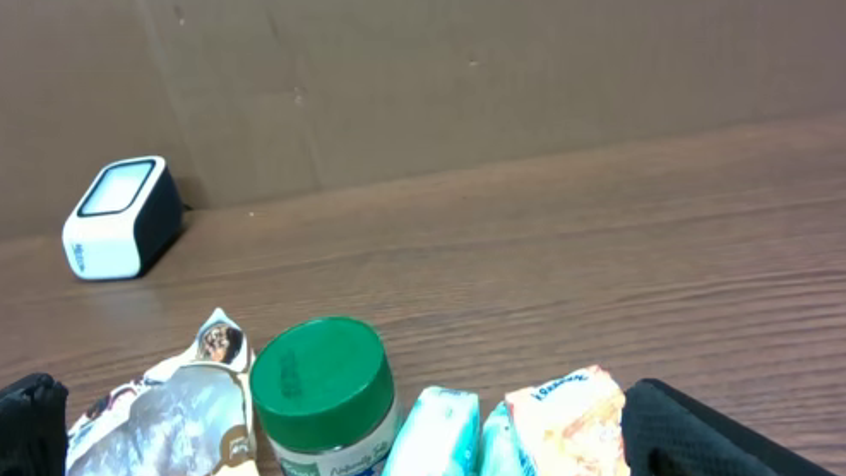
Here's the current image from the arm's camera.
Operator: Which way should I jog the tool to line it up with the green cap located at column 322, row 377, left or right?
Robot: left
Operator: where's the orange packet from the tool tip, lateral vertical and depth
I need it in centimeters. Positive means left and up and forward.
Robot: -9.3, -11.8, 11.7
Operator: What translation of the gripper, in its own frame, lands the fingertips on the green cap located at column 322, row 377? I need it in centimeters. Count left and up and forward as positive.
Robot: 1.7, -10.7, 12.5
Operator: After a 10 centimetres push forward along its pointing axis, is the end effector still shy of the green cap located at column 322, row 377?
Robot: Yep
